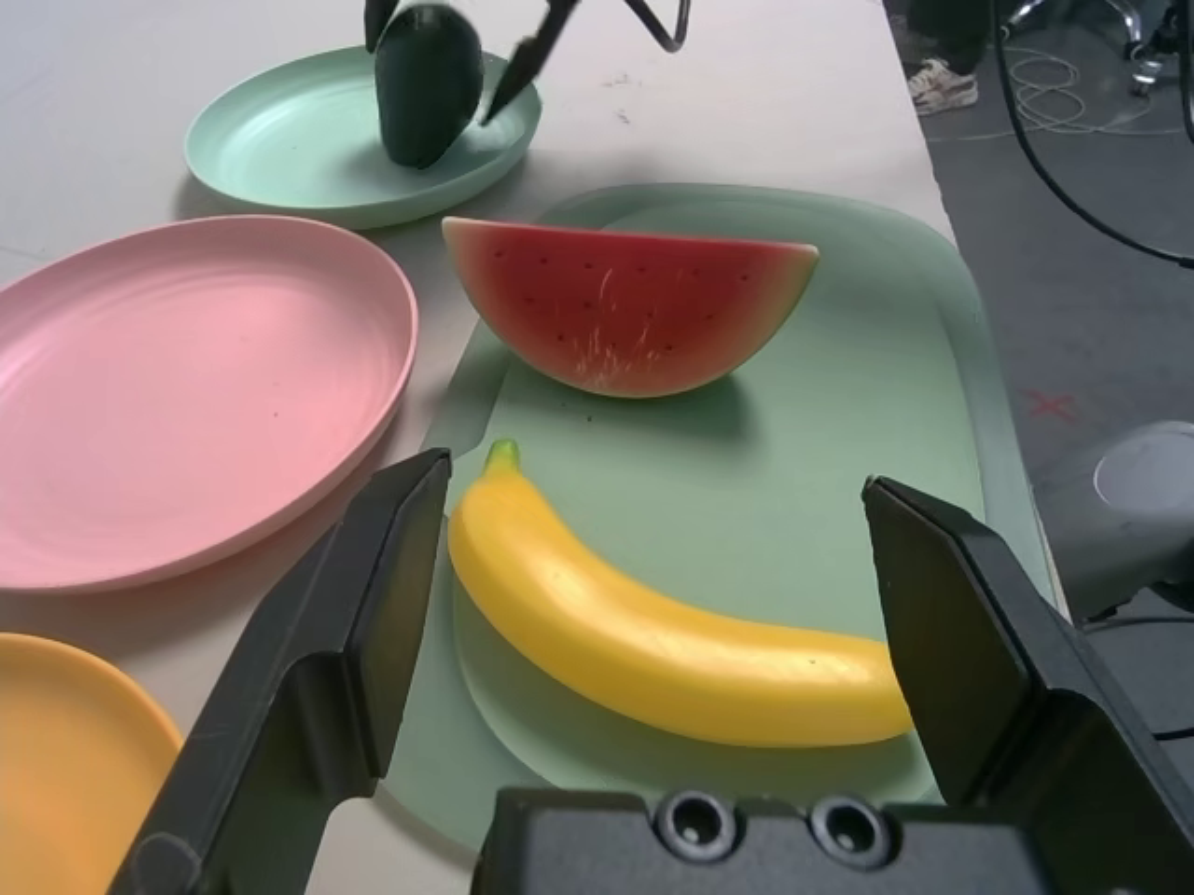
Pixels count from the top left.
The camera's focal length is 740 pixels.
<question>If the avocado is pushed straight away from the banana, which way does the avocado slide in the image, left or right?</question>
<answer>left</answer>
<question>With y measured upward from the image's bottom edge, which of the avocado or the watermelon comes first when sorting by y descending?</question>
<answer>the avocado</answer>
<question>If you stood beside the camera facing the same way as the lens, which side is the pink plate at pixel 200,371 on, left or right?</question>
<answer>left</answer>
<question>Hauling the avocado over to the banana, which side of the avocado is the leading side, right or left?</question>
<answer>right</answer>
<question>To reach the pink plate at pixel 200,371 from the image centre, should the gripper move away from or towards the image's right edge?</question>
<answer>away from</answer>
